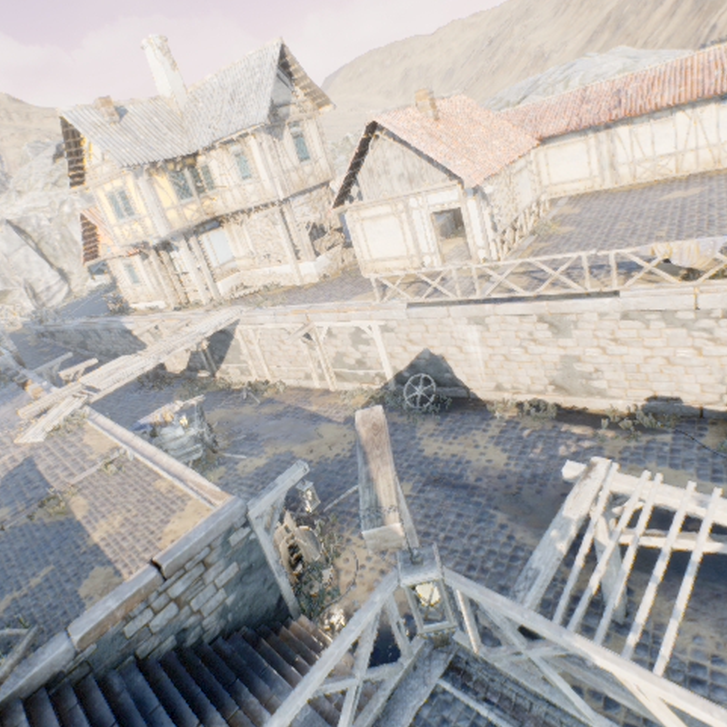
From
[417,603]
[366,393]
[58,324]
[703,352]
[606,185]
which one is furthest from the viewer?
[58,324]

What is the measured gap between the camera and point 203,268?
22669 millimetres

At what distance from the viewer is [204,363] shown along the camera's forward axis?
2317cm

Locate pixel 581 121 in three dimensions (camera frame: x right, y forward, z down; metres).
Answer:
(9.52, 20.66, -10.66)

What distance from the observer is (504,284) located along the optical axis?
1491 cm

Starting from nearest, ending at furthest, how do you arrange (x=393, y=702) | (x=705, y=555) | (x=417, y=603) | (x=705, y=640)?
(x=417, y=603), (x=393, y=702), (x=705, y=640), (x=705, y=555)

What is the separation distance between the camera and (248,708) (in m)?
7.64

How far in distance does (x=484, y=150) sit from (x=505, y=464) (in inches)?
441

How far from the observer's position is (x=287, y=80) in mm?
19915

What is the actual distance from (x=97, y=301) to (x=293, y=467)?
32563 mm

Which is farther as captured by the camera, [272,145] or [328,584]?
[272,145]

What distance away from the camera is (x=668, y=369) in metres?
12.3

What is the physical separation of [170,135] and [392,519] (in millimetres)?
22794

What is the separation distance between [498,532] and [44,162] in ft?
218

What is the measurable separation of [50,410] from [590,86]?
26757 millimetres

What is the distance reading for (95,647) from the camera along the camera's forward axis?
7.53m

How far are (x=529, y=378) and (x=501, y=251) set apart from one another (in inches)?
178

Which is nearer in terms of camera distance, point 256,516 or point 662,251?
point 256,516

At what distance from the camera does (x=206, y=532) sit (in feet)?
28.0

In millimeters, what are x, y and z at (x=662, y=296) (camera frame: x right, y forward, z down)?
(6913, 11421, -1596)

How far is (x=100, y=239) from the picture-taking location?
1039 inches

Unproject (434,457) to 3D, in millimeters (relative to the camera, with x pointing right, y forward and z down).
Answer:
(1948, 13915, 2538)

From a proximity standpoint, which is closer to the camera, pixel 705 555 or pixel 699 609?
pixel 699 609
